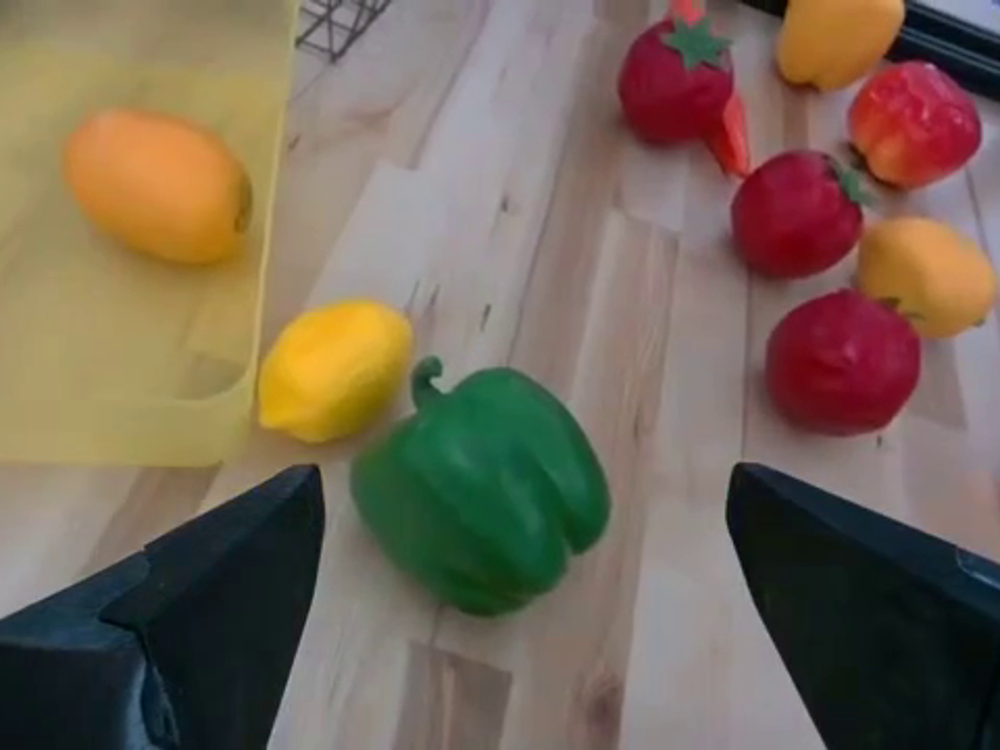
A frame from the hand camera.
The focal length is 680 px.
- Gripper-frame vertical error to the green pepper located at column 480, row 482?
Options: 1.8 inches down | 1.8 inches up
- 1.8 inches down
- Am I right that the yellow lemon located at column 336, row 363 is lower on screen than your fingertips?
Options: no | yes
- no
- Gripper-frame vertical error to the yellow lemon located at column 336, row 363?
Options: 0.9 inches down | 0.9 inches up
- 0.9 inches down
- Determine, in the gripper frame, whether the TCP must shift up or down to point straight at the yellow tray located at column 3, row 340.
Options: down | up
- down
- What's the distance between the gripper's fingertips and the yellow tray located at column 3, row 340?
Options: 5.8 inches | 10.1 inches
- 10.1 inches
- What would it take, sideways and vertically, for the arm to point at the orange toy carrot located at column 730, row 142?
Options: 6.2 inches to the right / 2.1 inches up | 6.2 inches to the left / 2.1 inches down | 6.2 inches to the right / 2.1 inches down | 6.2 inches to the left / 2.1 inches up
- 6.2 inches to the right / 2.1 inches up
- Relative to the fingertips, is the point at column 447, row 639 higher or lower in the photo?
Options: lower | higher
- lower
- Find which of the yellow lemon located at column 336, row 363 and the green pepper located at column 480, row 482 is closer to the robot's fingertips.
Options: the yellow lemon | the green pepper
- the green pepper
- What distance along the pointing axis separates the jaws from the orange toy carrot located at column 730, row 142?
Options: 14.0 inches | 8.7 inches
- 14.0 inches
